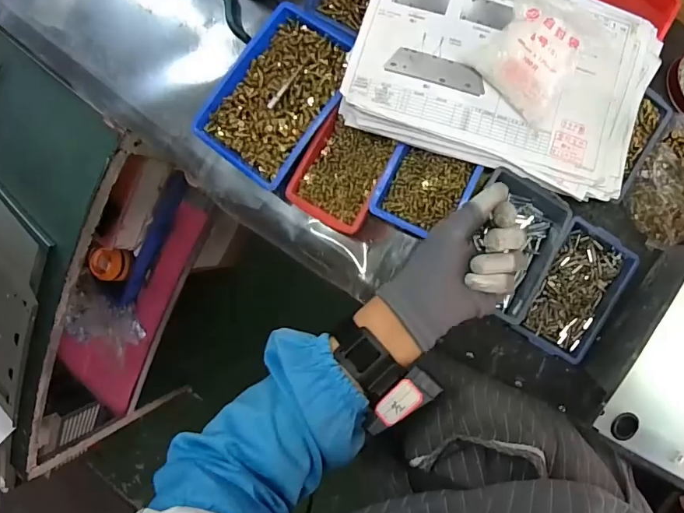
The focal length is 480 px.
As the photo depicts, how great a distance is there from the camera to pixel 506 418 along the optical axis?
0.363 metres

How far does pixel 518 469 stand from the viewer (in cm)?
32.8

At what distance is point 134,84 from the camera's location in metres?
0.654

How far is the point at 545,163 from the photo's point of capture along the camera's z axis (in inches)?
18.19

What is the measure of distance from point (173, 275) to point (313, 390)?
2.679 ft

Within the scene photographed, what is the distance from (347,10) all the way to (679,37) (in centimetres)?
43.3

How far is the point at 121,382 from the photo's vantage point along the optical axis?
3.544 feet

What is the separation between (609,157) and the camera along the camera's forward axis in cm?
44.8

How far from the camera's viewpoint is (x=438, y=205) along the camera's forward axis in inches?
20.20

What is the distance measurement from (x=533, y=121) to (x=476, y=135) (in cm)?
6.3

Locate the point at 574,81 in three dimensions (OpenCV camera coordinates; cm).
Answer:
(24.5, -19.5, 45.1)

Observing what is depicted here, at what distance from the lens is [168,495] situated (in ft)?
0.947

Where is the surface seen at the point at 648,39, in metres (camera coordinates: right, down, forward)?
(0.326, -0.251, 0.411)

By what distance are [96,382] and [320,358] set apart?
40.60 inches

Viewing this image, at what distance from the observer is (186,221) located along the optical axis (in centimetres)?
104.7

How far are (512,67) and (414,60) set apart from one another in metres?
0.106

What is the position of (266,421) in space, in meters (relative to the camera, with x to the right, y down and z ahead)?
(-0.061, 0.122, 0.344)

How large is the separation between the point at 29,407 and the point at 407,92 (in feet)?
2.775
